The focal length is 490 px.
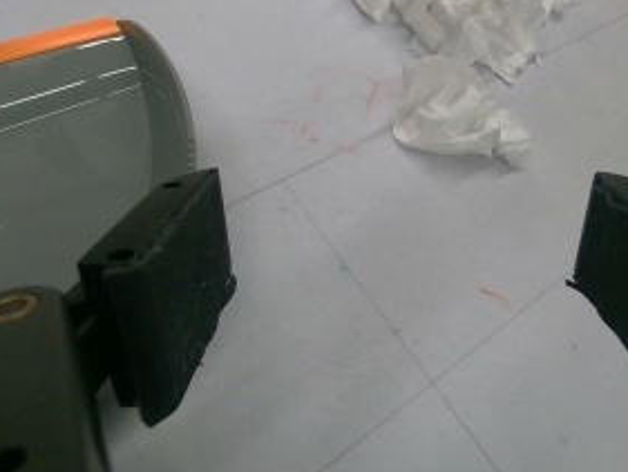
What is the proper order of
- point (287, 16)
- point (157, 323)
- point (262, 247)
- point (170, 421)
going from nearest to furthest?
point (157, 323), point (170, 421), point (262, 247), point (287, 16)

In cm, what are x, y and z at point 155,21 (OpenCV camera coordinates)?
(-6.7, -9.2, 22.0)

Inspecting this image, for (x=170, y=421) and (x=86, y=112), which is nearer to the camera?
(x=170, y=421)

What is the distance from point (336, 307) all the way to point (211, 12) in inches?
5.86

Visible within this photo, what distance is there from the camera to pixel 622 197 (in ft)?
0.283

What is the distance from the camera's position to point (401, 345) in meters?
0.160

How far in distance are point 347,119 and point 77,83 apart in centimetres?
10.5

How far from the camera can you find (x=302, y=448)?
0.468ft

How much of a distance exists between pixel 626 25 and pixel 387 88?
16.0 centimetres

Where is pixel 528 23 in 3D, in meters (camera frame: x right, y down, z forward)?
(0.107, -0.106, 0.232)

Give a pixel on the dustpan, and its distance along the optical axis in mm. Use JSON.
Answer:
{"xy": [12, 146], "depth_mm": 184}

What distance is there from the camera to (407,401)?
151 mm

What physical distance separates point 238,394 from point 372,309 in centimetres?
5.1

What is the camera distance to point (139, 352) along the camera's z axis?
3.07 inches

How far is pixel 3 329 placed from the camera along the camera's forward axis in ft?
0.229

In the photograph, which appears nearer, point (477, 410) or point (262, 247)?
point (477, 410)

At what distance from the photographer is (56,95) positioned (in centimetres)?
19.6

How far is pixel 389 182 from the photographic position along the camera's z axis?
0.191 meters
